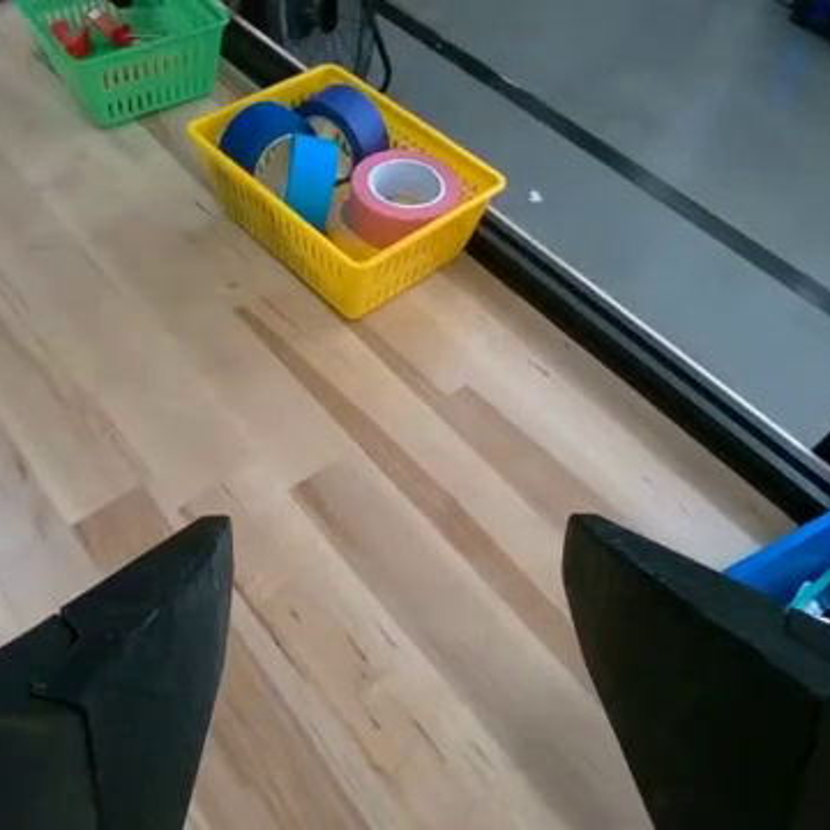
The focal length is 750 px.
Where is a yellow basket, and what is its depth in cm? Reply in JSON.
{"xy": [358, 284], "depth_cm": 38.0}
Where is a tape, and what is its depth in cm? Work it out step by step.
Pixel: (404, 183)
Edges: (344, 221), (443, 165)
Size in the image = √((443 - 344)² + (221 - 165)²) = 114 px
Real size ≈ 6.4 cm
Distance from the camera = focal length × real size / size in the image = 750 × 6.4 / 114 = 42.1 cm
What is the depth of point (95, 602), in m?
0.077
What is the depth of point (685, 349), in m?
1.582
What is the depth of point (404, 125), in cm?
44.0
